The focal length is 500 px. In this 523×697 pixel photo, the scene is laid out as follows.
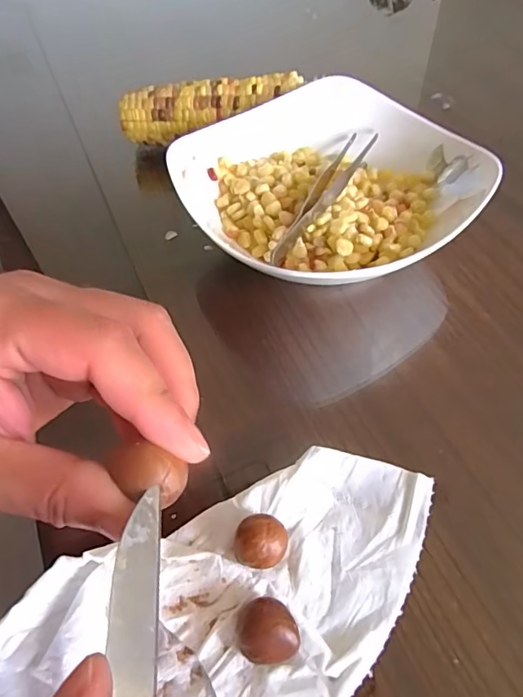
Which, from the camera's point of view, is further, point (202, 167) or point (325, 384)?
point (202, 167)

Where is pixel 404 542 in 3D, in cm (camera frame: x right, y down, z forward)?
(6.6, 8.9, 22.9)

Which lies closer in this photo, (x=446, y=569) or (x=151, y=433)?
(x=151, y=433)

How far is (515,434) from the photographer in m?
0.264

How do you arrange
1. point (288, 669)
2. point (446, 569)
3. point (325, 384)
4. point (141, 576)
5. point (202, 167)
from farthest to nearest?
1. point (202, 167)
2. point (325, 384)
3. point (446, 569)
4. point (288, 669)
5. point (141, 576)

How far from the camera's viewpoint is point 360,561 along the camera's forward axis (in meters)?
0.226

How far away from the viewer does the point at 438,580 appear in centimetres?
22.9

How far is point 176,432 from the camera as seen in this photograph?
6.07 inches

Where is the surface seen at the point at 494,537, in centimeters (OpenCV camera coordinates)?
(11.1, 9.0, 23.8)

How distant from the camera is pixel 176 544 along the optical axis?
9.29 inches

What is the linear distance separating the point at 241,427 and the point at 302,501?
57 millimetres

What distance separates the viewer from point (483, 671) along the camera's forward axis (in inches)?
8.19

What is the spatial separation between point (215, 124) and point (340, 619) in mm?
310

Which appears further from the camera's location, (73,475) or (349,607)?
(349,607)

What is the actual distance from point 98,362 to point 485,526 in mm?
200

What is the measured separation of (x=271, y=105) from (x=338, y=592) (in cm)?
32.1

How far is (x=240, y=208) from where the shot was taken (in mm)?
325

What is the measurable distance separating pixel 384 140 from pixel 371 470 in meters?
0.243

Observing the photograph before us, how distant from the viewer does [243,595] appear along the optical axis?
216 millimetres

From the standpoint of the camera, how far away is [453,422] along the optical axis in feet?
0.885

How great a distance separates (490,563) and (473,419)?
7.3 cm

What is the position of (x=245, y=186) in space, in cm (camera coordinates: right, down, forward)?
(-1.0, -10.7, 32.9)

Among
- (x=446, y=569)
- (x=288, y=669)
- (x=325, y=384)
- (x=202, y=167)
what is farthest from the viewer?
(x=202, y=167)
